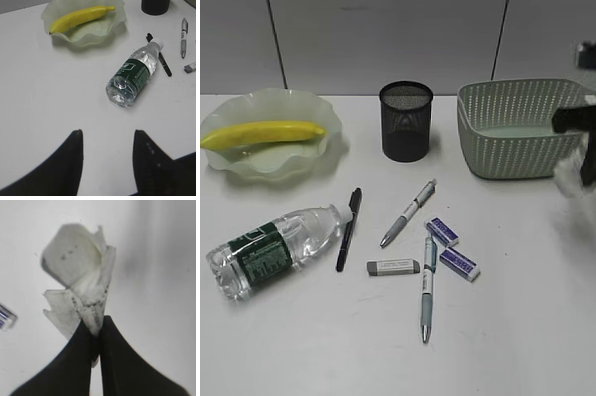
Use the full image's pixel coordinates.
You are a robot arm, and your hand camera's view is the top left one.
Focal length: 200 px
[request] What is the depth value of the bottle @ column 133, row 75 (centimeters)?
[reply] 36.2
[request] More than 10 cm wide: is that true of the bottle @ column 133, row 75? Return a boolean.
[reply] False
